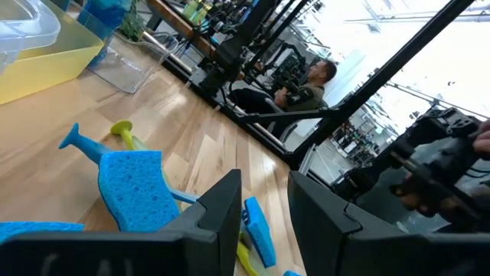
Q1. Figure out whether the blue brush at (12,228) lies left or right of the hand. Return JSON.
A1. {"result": "left"}

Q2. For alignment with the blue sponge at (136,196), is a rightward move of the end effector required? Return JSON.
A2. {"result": false}

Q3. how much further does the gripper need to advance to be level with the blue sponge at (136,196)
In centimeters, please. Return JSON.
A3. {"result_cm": 11.4}

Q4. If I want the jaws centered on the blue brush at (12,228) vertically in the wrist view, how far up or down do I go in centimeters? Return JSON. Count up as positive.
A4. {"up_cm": -6.5}

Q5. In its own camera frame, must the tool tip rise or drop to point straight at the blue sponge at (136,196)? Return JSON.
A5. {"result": "down"}

